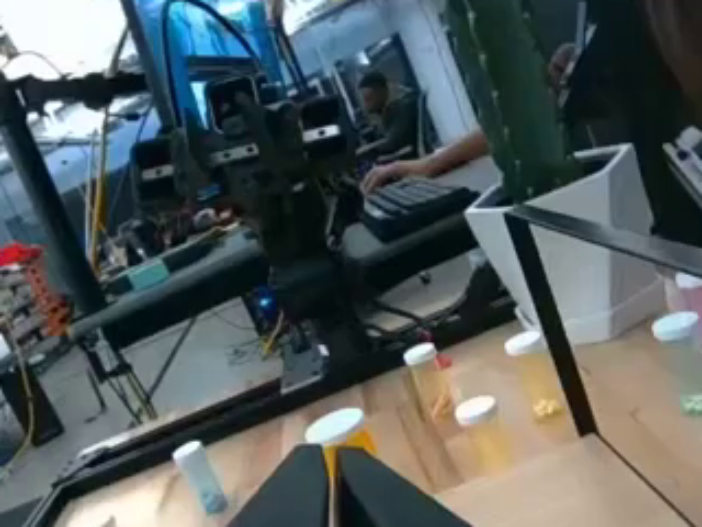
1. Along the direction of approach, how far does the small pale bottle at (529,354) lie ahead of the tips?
About 37cm.
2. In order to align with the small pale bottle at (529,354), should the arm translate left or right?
Looks like right.
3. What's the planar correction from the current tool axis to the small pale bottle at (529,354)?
Go 17cm right and 12cm down.
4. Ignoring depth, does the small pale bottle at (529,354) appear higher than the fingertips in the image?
Yes.
